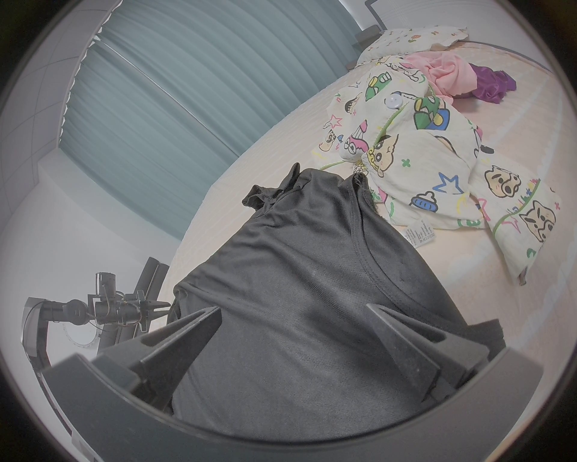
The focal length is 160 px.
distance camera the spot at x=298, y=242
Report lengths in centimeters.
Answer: The spot at x=298, y=242 sits about 19.8 centimeters away.
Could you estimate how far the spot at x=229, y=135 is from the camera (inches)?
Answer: Its depth is about 50.8 inches.
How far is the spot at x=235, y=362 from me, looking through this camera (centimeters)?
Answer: 15.8 centimeters.
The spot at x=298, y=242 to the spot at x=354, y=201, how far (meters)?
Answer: Somewhere around 0.083 meters.
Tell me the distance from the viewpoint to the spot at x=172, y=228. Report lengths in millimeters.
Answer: Maybe 1984 millimeters.
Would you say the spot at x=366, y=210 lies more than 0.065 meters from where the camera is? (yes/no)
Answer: Yes
